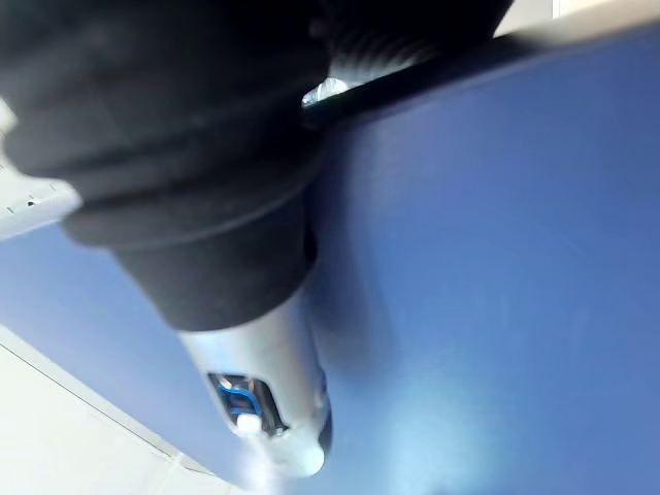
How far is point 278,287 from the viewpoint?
74 millimetres

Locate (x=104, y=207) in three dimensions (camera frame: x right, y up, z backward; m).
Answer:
(-0.039, 0.009, -0.056)

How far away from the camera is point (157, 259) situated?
6.3 centimetres

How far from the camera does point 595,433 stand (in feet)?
0.341

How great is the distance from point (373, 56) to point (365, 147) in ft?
0.074

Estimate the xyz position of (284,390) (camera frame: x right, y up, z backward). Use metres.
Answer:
(-0.010, -0.035, -0.083)

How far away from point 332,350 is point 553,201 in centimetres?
8.2

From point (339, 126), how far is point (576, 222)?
0.183ft

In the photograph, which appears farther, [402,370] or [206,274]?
[402,370]

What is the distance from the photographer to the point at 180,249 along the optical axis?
0.061 metres

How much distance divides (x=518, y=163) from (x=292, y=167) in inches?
1.86

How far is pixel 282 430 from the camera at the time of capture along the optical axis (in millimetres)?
89

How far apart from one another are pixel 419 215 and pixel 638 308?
5.7 cm

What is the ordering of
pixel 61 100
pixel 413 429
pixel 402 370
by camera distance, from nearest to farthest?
pixel 61 100 < pixel 402 370 < pixel 413 429

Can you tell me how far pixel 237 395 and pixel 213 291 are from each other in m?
0.032

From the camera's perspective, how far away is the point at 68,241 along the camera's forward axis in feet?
0.403

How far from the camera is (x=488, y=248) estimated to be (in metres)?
0.076

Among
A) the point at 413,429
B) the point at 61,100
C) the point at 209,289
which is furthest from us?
the point at 413,429

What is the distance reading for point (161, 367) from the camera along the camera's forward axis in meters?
0.178

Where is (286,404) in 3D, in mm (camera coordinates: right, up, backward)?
(-9, -40, -86)

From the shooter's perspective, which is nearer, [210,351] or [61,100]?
[61,100]

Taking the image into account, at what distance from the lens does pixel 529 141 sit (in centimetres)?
6.3

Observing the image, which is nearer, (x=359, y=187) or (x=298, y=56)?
(x=298, y=56)
